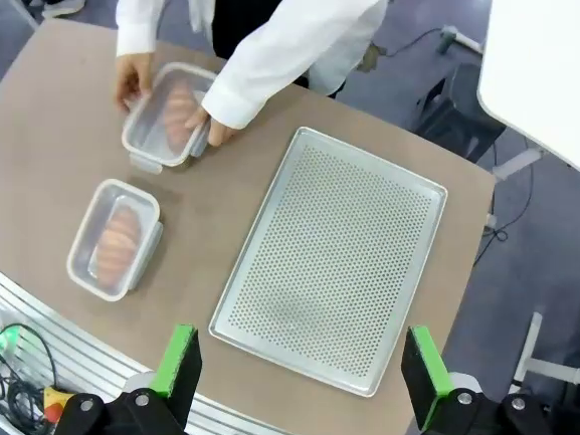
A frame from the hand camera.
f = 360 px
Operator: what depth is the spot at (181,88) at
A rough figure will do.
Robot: approximately 67 centimeters
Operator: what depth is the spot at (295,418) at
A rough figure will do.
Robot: approximately 57 centimeters
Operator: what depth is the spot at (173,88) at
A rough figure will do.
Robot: approximately 67 centimeters
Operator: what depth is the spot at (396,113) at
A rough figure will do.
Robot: approximately 165 centimeters
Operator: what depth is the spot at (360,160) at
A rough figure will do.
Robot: approximately 66 centimeters
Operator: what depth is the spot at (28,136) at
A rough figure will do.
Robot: approximately 66 centimeters
